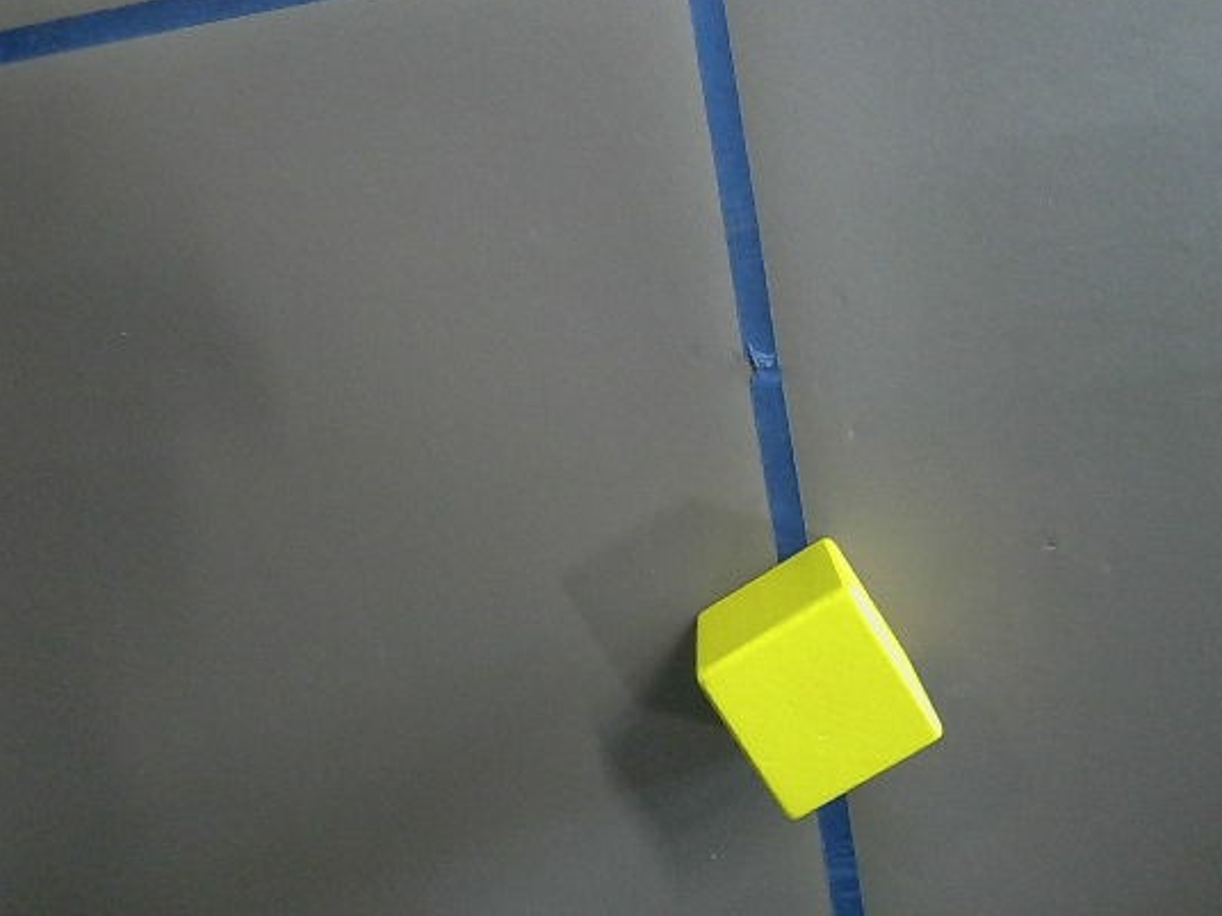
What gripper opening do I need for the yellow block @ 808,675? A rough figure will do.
about 5 cm
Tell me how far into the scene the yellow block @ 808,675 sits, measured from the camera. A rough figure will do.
about 28 cm
